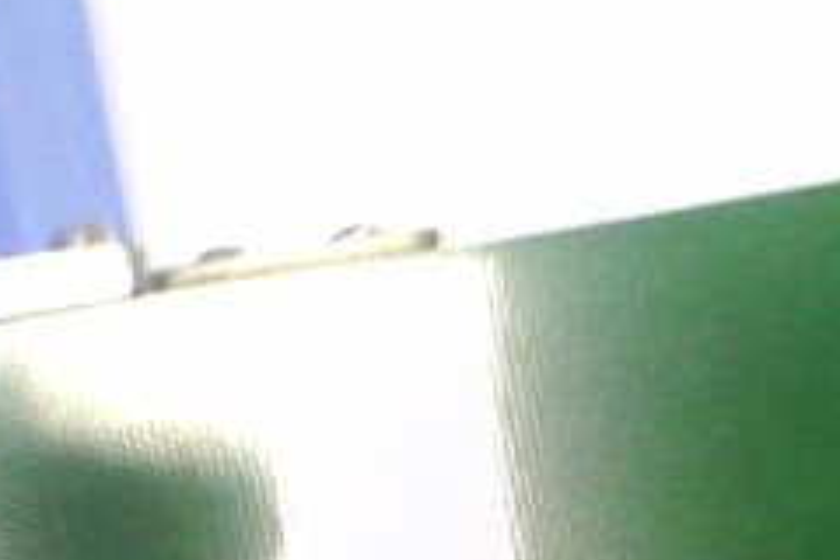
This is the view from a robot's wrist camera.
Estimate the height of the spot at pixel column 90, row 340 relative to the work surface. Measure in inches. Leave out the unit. 0.0
